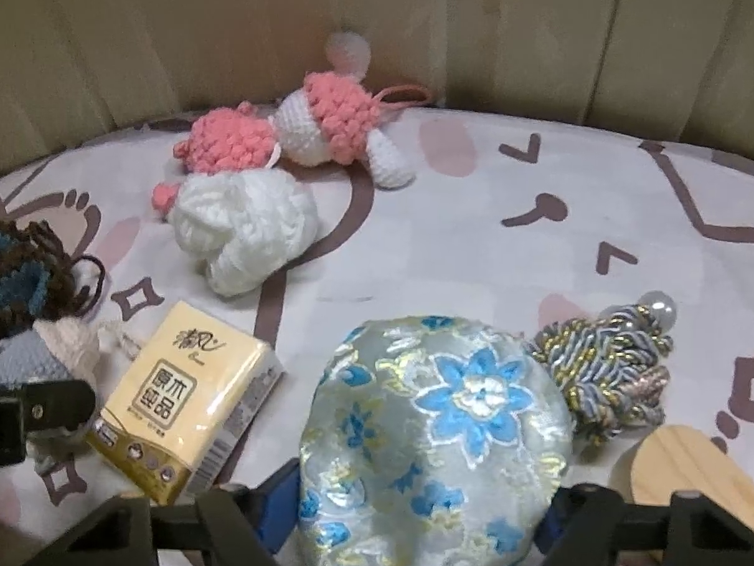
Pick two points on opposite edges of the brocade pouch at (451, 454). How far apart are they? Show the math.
Actual span: about 7.2 cm
Endpoints: (299, 453), (571, 455)
Span in the image = sqrt((571 - 299)^2 + (455 - 453)^2) = 272 px
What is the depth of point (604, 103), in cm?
24.2
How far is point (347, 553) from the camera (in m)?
0.106
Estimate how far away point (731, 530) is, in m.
0.067
